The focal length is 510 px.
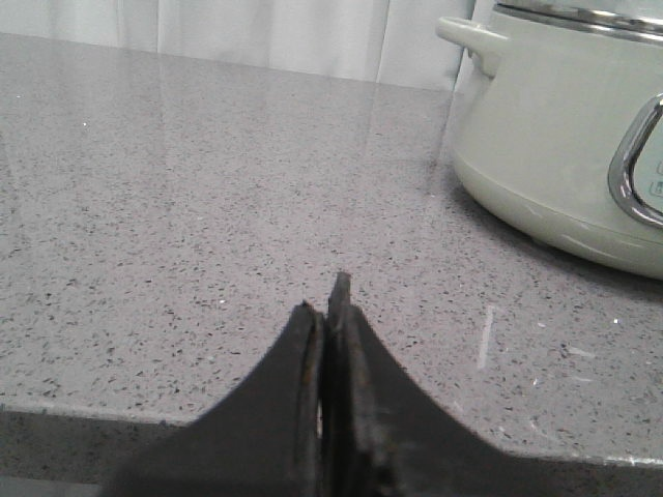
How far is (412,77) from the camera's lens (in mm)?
750

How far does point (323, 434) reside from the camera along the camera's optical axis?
10.3cm

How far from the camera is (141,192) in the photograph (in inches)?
13.22

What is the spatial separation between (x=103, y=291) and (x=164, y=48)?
1.928 feet

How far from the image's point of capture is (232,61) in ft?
2.436

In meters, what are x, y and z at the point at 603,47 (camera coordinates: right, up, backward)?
(0.138, 0.091, -0.262)

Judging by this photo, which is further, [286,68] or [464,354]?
[286,68]

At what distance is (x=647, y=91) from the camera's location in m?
0.253

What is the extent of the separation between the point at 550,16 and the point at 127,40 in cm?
62.6

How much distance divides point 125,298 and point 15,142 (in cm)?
22.7

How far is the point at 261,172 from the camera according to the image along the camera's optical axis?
1.284 feet

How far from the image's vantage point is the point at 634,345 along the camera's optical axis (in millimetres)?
251

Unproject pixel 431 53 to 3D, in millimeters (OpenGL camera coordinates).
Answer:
(142, 248, -733)

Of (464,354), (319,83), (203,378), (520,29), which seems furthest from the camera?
(319,83)

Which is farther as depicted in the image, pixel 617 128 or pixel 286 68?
pixel 286 68

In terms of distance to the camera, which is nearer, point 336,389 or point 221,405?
point 221,405

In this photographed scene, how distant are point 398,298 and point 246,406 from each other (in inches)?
7.68

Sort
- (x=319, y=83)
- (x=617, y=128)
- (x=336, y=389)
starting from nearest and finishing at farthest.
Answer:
(x=336, y=389) → (x=617, y=128) → (x=319, y=83)

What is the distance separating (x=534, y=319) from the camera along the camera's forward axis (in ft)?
0.855

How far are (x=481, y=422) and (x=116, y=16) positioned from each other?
2.392 feet

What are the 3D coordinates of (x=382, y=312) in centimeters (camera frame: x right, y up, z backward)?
(2.5, -4.3, -25.0)

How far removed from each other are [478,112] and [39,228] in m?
0.275

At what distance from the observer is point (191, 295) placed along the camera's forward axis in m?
0.244
